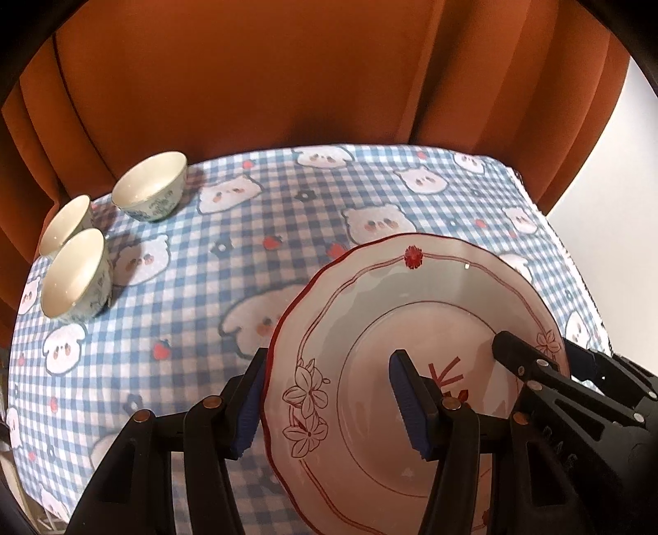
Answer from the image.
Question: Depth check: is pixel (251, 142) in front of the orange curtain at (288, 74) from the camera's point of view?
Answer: no

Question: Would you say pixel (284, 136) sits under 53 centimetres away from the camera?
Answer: yes

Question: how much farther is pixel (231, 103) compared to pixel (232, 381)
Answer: 22 centimetres

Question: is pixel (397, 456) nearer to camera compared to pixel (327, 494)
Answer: no

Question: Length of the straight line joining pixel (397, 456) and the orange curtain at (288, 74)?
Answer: 47 centimetres

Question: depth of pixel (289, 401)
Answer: 10 centimetres

